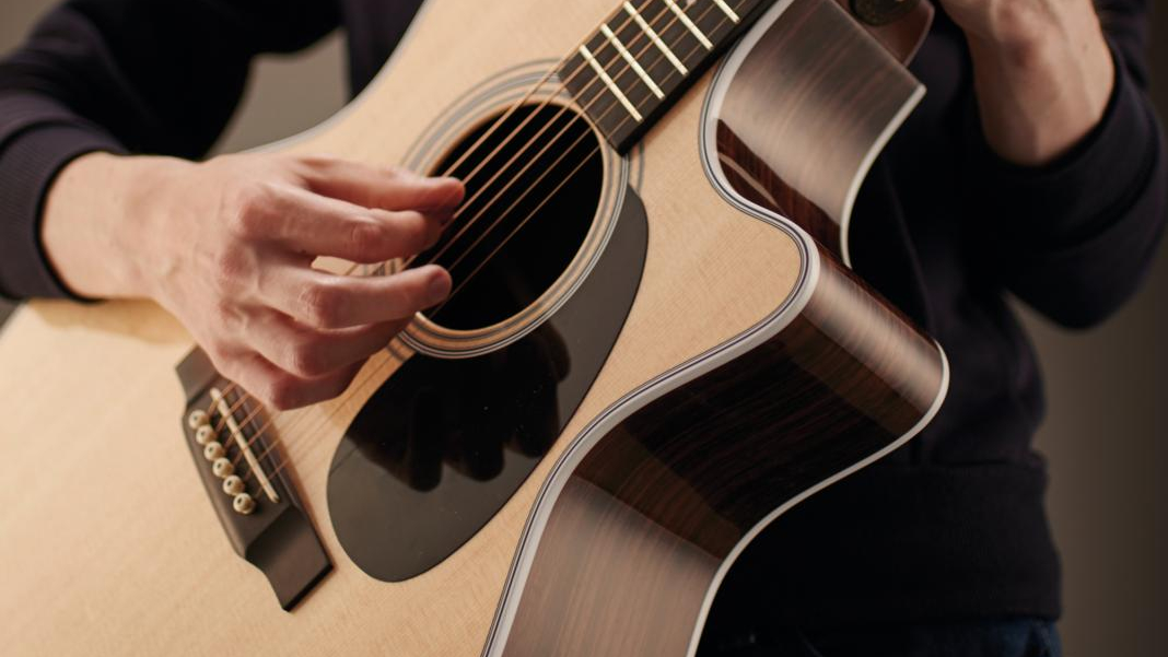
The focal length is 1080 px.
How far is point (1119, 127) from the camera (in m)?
0.506
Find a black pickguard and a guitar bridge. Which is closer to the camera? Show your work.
Black pickguard: at (476, 424), depth ~ 44.5 cm
Guitar bridge: at (247, 482), depth ~ 49.7 cm
Depths: 44.5 < 49.7
Closer: black pickguard
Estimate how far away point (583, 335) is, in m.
0.431
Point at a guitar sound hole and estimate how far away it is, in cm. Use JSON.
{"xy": [516, 213], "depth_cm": 51.5}
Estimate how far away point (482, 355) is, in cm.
45.6
